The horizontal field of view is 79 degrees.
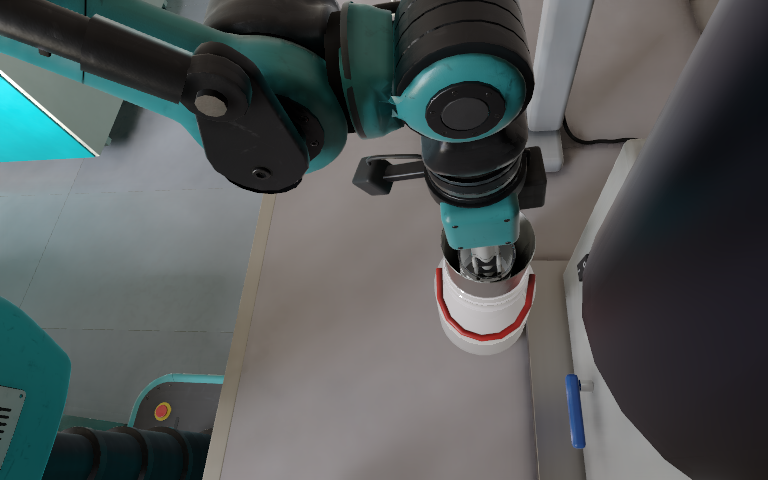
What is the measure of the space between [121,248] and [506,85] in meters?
1.98

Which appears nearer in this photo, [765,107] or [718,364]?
[765,107]

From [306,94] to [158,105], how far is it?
0.234ft

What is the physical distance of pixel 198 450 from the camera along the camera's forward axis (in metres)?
1.01

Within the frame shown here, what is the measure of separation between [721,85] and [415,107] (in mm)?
121

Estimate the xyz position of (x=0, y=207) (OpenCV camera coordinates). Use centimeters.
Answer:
(-171.0, -14.5, 206.1)

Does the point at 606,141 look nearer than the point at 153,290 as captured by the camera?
Yes

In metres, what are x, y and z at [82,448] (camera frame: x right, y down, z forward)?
(-0.484, 0.335, 0.743)

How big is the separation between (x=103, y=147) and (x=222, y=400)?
5.639 ft

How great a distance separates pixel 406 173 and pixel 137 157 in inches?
81.81

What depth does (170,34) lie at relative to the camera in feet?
0.65

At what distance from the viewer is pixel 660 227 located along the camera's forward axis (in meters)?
0.18

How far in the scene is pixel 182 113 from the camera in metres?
0.22

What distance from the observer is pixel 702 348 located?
177mm

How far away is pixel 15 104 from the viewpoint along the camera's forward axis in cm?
164.6

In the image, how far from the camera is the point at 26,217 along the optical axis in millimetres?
2008

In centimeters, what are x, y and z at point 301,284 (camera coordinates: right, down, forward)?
(-12.4, 6.7, 69.3)

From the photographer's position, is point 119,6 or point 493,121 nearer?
point 119,6

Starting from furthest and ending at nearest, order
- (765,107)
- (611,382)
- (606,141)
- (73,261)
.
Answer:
(73,261) → (606,141) → (611,382) → (765,107)

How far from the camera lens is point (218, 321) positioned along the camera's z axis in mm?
1632

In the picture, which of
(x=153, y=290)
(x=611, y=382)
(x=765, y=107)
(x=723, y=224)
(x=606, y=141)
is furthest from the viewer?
(x=153, y=290)

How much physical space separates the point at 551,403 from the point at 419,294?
8.54 inches

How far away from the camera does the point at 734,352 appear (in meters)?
0.16
